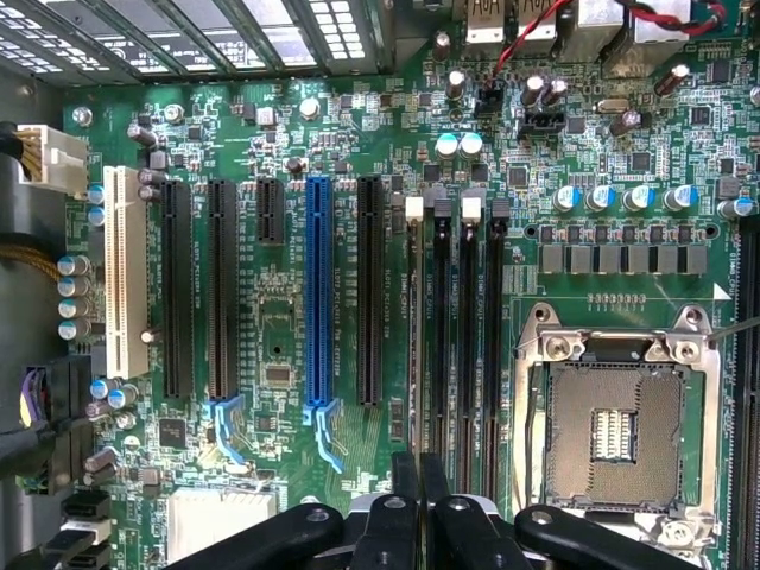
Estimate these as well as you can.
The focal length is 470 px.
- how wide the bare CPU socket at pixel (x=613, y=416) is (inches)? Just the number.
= 1.9
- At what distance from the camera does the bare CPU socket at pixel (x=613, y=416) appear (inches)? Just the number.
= 7.2
